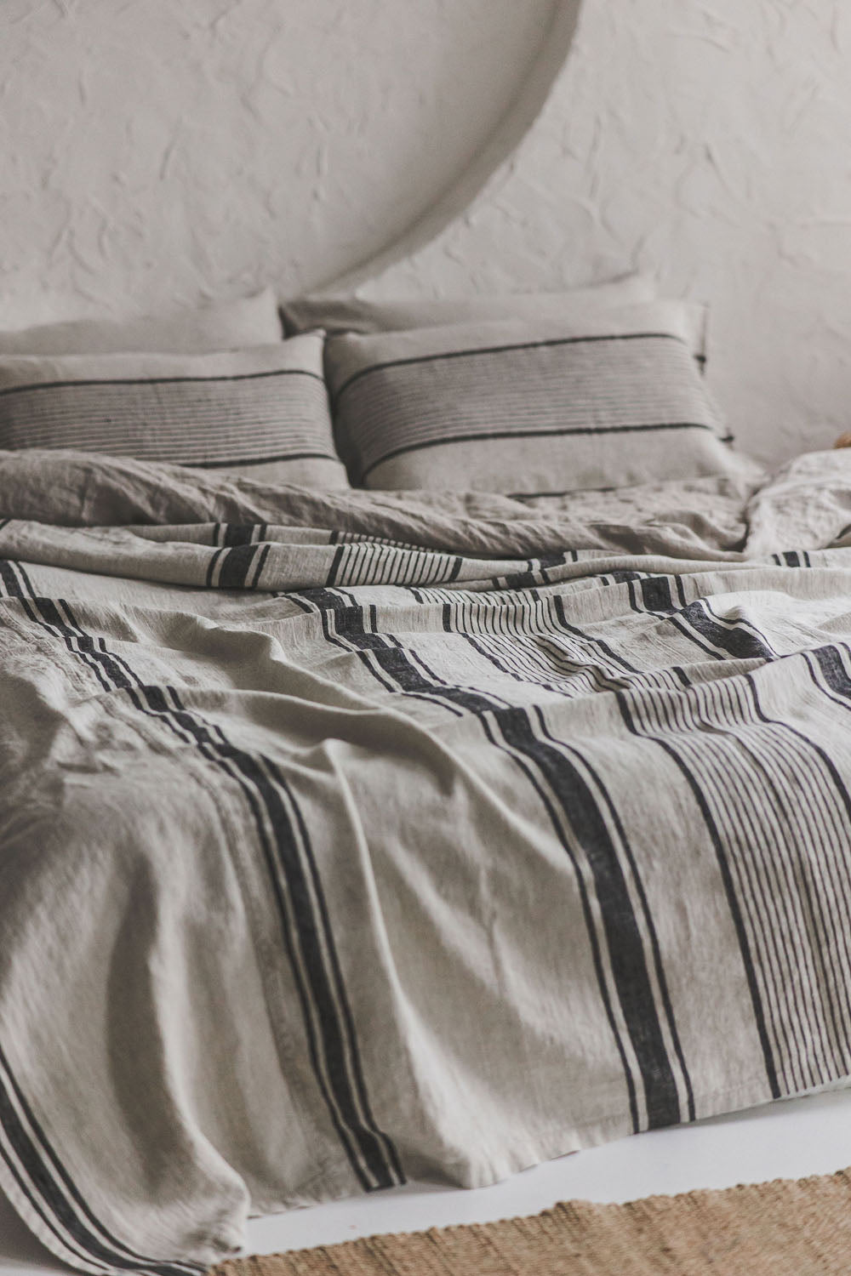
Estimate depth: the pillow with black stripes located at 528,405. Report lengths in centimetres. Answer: 327.5
